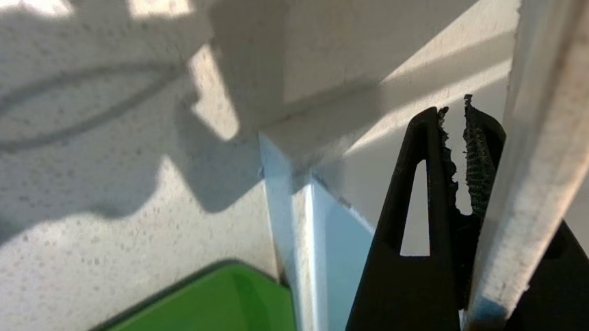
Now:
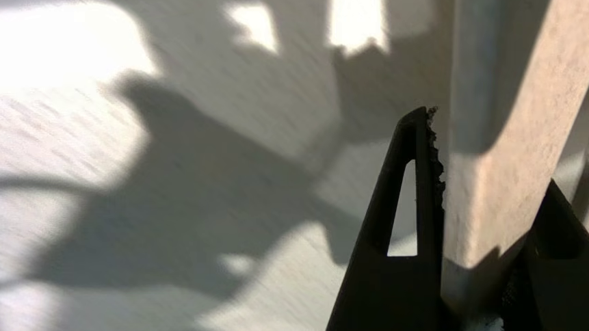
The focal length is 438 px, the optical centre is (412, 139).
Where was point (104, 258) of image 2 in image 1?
out of view
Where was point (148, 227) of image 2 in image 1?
out of view
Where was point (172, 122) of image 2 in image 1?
out of view
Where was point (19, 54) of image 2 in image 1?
out of view
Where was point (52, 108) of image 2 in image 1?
out of view
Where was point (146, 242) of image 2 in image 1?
out of view
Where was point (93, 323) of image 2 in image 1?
out of view
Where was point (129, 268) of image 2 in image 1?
out of view
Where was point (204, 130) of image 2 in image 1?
out of view
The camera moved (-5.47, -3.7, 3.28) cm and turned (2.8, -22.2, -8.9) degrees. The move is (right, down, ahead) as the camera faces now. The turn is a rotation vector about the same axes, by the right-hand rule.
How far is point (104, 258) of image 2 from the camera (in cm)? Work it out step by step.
Match in image 1: out of view, so can't triangulate
Estimated depth: about 20.5 cm
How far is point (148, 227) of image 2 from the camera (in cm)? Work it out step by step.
Match in image 1: out of view, so can't triangulate
Estimated depth: about 20.5 cm
